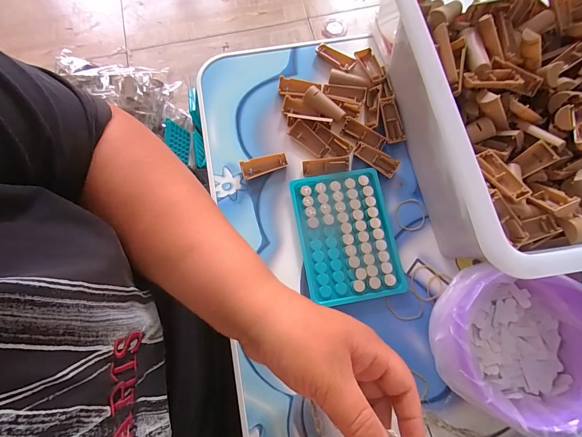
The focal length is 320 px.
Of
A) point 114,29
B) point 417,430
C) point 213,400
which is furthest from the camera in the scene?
point 114,29

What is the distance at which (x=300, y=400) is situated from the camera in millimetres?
285

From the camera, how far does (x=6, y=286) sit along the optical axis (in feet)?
0.48

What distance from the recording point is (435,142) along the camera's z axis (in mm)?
294

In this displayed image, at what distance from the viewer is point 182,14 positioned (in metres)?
1.05

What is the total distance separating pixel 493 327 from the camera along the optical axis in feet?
0.85

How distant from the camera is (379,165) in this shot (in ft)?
1.12

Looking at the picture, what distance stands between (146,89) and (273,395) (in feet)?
2.06

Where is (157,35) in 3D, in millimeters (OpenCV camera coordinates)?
(-432, -592, 1028)

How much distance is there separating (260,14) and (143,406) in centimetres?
117.3

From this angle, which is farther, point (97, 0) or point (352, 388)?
point (97, 0)

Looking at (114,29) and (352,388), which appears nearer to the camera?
(352,388)

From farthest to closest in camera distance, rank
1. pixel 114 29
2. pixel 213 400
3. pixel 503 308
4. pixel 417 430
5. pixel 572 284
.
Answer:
pixel 114 29, pixel 213 400, pixel 503 308, pixel 572 284, pixel 417 430

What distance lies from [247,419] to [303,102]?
320mm

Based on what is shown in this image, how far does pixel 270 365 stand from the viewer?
19.6 cm

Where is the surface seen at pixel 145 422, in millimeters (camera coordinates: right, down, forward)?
(-98, 137, 214)

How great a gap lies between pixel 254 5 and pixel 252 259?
3.630 feet

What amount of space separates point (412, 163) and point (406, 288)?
13.8 centimetres

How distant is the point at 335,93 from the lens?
0.36 metres

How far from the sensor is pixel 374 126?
0.35 meters

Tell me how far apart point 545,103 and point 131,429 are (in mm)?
437

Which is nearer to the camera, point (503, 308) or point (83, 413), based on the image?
point (83, 413)

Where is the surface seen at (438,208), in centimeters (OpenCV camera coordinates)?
(14.4, -0.9, 30.9)
